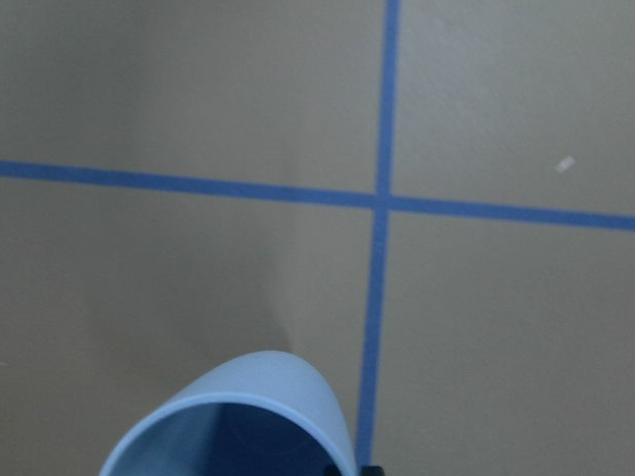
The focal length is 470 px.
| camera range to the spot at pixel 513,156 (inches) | 12.1 |
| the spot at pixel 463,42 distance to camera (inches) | 12.5 |
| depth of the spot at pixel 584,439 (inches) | 11.0 |
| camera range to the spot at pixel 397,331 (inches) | 11.2 |
